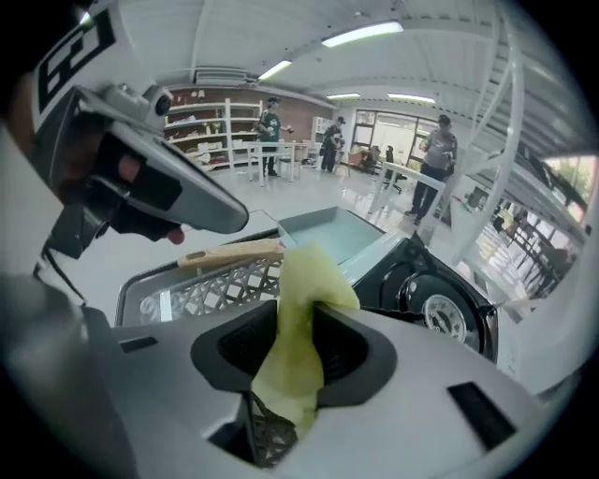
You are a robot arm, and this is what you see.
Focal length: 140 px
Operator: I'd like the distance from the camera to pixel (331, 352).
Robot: 79 mm.
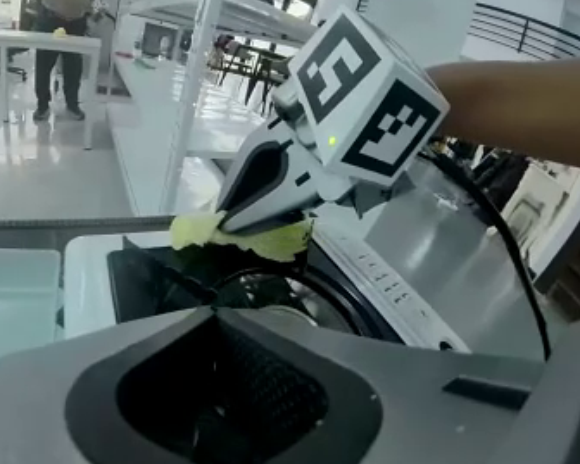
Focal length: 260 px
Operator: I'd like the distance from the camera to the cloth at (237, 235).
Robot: 233 mm.
